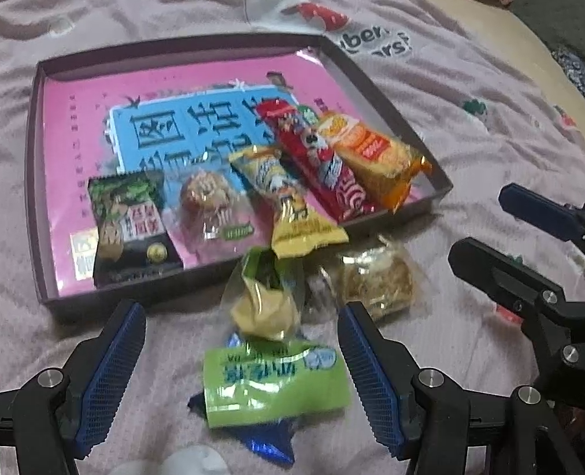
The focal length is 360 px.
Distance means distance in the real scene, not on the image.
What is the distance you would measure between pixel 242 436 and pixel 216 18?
422 mm

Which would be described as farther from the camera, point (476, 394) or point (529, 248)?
point (529, 248)

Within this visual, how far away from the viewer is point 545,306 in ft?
0.35

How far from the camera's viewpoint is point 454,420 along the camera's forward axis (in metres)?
0.07

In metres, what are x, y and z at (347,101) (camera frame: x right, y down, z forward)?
(0.057, -0.134, 0.336)

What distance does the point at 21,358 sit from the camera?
14.5 cm

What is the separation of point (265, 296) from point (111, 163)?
5.95 inches

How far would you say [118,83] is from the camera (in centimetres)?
26.9

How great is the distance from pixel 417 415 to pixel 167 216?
0.564 feet

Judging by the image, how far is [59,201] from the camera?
0.20 metres

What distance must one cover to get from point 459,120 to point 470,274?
0.32 metres

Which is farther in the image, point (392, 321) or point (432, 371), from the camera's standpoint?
point (392, 321)

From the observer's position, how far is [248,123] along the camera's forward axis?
0.28 meters

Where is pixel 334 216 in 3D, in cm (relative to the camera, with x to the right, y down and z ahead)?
(3.0, -1.5, 25.7)

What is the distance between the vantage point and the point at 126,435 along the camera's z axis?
149mm

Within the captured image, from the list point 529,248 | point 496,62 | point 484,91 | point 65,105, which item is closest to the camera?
point 65,105

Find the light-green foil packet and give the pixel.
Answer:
[275,382]

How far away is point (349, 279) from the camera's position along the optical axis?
0.721 feet
